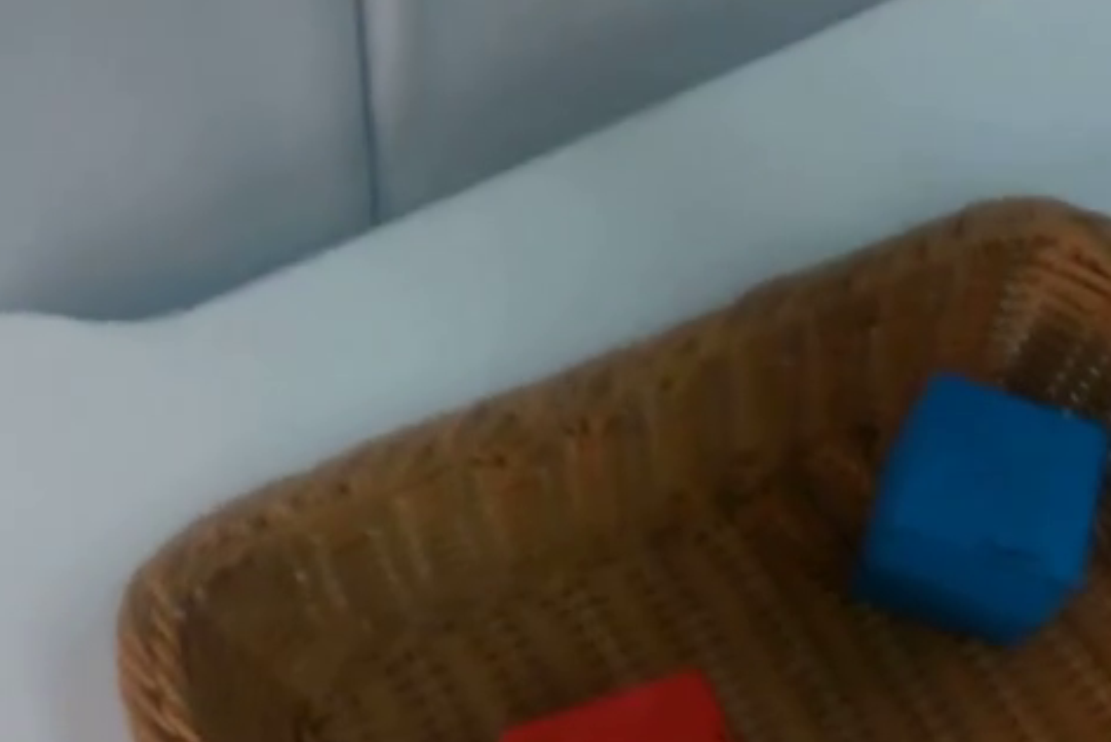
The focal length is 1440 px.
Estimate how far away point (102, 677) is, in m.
0.381
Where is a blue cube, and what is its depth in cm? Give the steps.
Location: (985, 507)
Endpoints: (949, 629), (1023, 401)
Size in pixels = √((1023 - 949)² + (629 - 401)²) = 240 px
Real size ≈ 6.6 cm
Depth = focal length · real size / size in pixels = 1440 · 6.6 / 240 = 39.6 cm
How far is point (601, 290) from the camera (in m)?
0.461
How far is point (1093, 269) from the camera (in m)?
0.411
